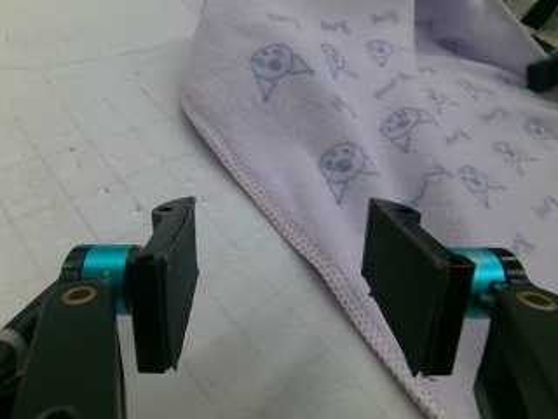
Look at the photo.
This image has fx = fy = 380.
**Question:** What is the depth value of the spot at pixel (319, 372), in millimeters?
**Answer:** roughly 120 mm

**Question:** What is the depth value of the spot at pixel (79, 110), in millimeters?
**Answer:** roughly 159 mm

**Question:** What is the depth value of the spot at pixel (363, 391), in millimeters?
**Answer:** roughly 121 mm

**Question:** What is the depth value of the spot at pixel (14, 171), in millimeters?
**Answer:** roughly 129 mm

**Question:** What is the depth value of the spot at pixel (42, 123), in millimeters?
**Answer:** roughly 148 mm

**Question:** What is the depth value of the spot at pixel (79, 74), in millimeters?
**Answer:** roughly 175 mm

